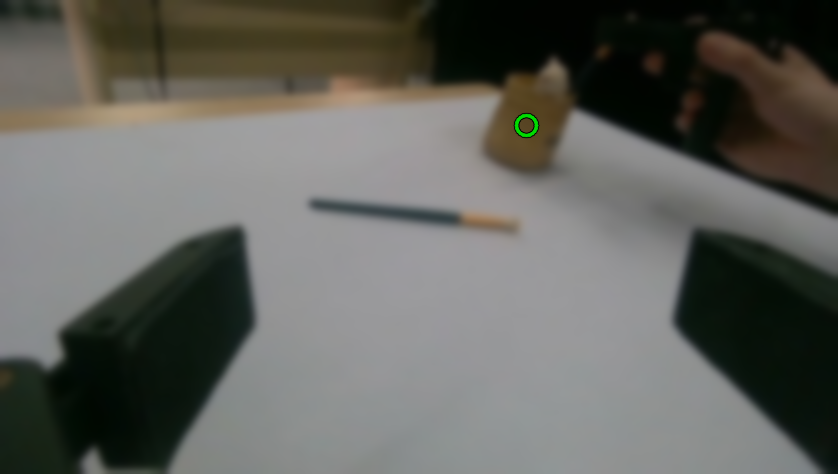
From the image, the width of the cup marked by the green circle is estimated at 0.070 m.
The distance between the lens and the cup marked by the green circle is 0.408 m.
